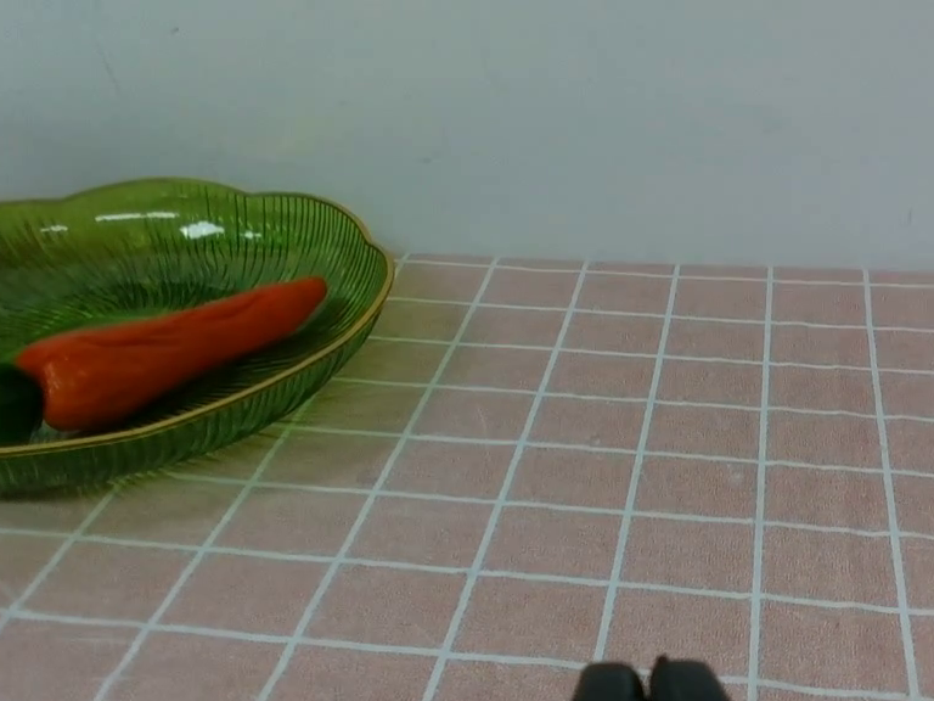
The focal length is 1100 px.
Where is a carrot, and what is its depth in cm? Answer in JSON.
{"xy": [103, 369], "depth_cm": 42.1}
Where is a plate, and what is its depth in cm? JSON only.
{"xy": [17, 272], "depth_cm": 52.3}
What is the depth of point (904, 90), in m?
0.49
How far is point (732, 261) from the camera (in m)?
0.56
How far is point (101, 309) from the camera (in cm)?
52.4
